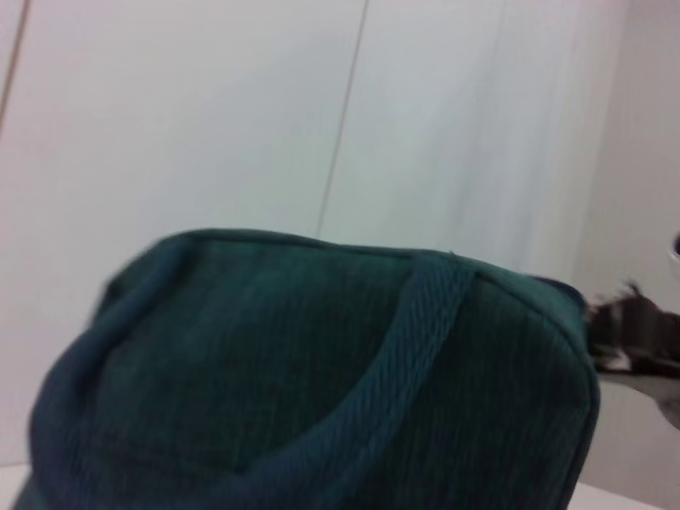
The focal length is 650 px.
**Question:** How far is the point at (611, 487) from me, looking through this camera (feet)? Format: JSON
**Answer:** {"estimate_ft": 5.1}

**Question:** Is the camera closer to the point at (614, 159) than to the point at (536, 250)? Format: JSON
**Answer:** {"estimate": false}

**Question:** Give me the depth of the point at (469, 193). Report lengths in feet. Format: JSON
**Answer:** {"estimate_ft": 3.4}

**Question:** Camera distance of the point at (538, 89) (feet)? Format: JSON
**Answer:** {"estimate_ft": 4.0}

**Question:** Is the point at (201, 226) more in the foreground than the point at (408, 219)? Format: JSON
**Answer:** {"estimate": true}

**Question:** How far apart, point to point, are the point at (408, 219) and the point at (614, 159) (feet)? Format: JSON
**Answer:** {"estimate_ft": 3.0}

